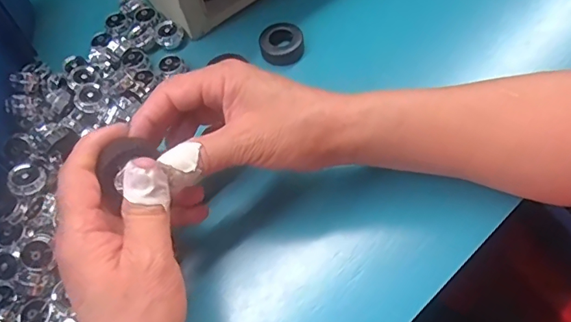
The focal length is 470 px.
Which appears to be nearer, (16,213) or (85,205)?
(85,205)

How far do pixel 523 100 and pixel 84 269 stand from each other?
0.846 ft

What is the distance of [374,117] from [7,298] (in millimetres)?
263

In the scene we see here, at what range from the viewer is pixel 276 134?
269mm

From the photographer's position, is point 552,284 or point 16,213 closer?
point 16,213

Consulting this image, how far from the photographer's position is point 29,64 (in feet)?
1.372

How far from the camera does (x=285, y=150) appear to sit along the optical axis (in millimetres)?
272

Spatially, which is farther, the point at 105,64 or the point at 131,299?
the point at 105,64

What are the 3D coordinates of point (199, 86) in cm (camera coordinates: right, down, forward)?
(-5.2, -4.5, 28.5)

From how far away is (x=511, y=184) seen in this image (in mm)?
298

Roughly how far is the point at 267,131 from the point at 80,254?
116mm

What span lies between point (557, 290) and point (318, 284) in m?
0.391

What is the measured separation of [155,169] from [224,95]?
0.066m

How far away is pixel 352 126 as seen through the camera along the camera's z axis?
0.905 feet

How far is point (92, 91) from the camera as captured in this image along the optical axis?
0.382 metres

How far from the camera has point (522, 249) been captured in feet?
1.855

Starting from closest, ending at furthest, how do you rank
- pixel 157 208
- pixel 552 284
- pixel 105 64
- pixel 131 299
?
pixel 131 299
pixel 157 208
pixel 105 64
pixel 552 284

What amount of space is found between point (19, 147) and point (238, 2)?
23.1cm

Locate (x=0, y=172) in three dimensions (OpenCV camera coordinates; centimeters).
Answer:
(-20.1, 0.8, 33.4)

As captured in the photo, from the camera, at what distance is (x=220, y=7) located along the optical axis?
45.6 centimetres

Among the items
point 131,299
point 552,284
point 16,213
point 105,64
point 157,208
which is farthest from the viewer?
point 552,284

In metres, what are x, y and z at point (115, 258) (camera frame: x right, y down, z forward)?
(-0.085, 0.048, 0.236)

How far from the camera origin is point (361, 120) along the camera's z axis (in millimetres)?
277
